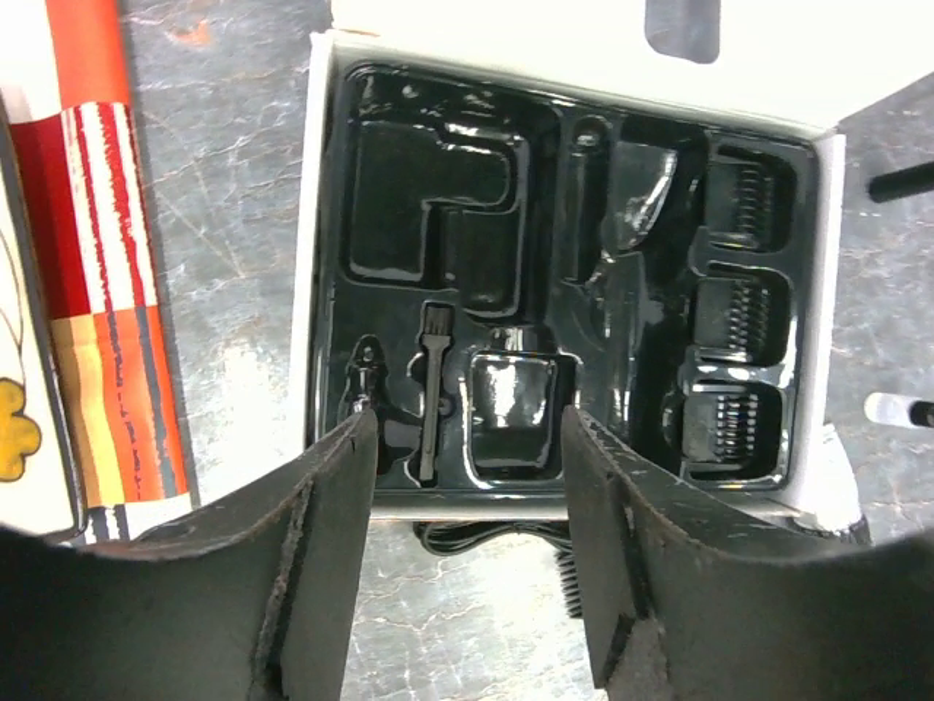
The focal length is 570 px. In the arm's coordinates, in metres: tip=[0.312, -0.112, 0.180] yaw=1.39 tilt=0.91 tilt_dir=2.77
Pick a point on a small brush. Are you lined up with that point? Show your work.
Small brush: pixel (435, 314)
Spot straight below the gripper: (412, 394)
Offset right in the picture ≈ 0.011 m
Offset up in the picture ≈ 0.037 m
Picture right, in the arm's axes = (cos(yaw), sin(yaw)) = (cos(1.39), sin(1.39)) = (0.180, 0.984)
Picture up, in the arm's axes = (-sin(yaw), cos(yaw)) = (-0.984, 0.180)
Move = offset right * picture right + offset up * picture up = 0.011 * (0.180, 0.984) + 0.037 * (-0.984, 0.180) = (-0.034, 0.017) m
New position = tip + move = (0.312, -0.112) + (-0.034, 0.017) = (0.278, -0.095) m
Length of the move = sqrt((-0.034)^2 + 0.017^2) = 0.038 m
Lined up (within 0.02 m)? 0.038 >= 0.02, so no
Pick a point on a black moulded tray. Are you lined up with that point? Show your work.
Black moulded tray: pixel (615, 256)
Spot straight below the gripper: (412, 394)
Offset right in the picture ≈ 0.101 m
Offset up in the picture ≈ 0.066 m
Picture right, in the arm's axes = (cos(yaw), sin(yaw)) = (cos(1.39), sin(1.39)) = (0.180, 0.984)
Picture up, in the arm's axes = (-sin(yaw), cos(yaw)) = (-0.984, 0.180)
Move = offset right * picture right + offset up * picture up = 0.101 * (0.180, 0.984) + 0.066 * (-0.984, 0.180) = (-0.047, 0.111) m
New position = tip + move = (0.312, -0.112) + (-0.047, 0.111) = (0.265, -0.001) m
Length of the move = sqrt((-0.047)^2 + 0.111^2) = 0.121 m
Lined up (within 0.02 m)? 0.121 >= 0.02, so no
